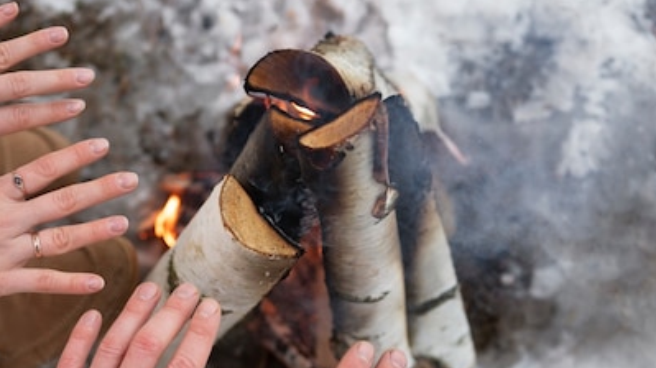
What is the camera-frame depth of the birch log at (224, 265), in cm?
83.6
